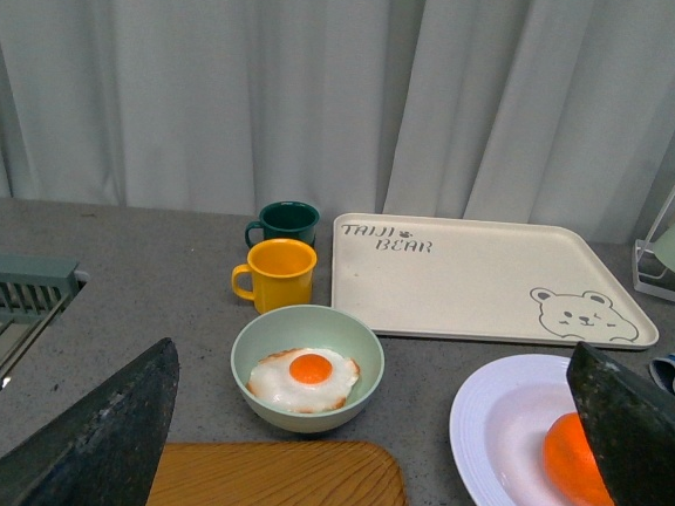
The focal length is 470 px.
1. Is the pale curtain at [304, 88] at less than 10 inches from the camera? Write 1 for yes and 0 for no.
0
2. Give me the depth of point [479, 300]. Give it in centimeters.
Approximately 58.5 centimeters.
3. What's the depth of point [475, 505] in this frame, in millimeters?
About 355 millimeters.
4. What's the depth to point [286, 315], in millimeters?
Depth: 457 millimeters.
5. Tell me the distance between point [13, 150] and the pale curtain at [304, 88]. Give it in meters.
~0.471 meters
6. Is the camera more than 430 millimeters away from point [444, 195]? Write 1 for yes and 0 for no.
1
